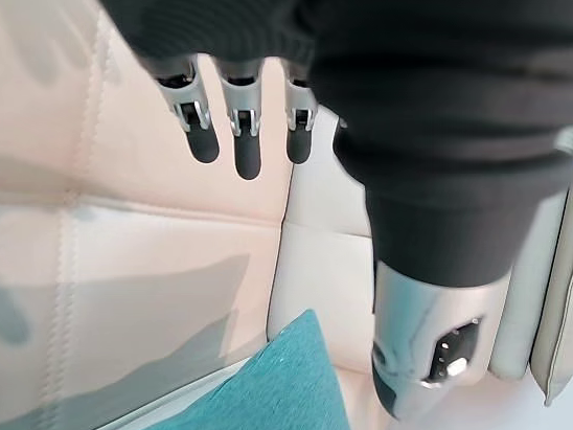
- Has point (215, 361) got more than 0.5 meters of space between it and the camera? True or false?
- False.
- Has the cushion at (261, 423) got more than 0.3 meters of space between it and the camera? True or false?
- False.
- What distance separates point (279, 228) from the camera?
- Approx. 0.440 meters.
